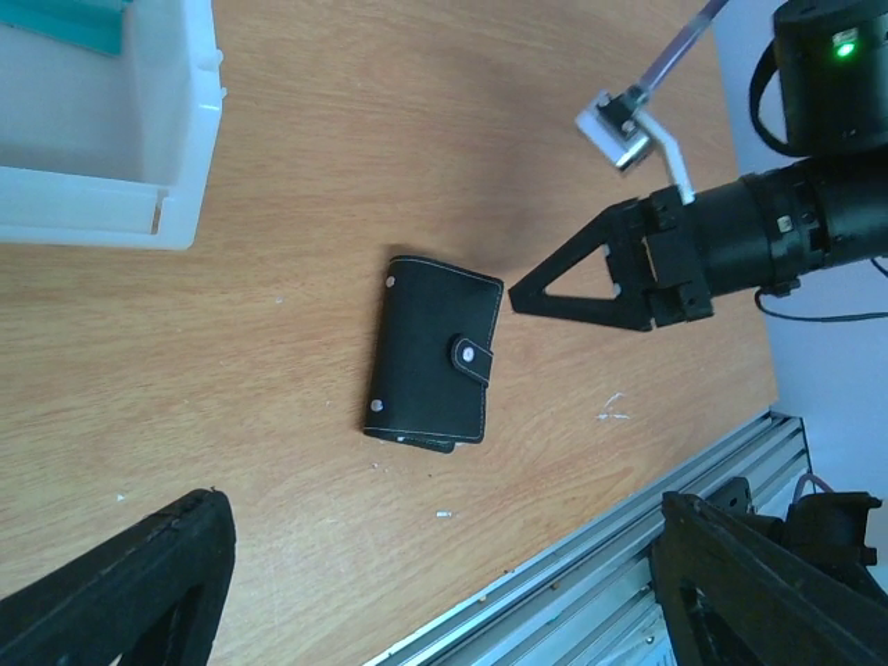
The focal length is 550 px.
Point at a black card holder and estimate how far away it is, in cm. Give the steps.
Position in the image: (433, 364)
Opposite edges: (421, 446), (447, 263)
Apparent size = sqrt((447 - 421)**2 + (446 - 263)**2) = 185 px
Real size ~ 11.0 cm
Depth = focal length * real size / apparent size = 550 * 11.0 / 185 = 32.7 cm
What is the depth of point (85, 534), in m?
0.220
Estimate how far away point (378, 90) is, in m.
0.341
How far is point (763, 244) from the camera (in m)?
0.259
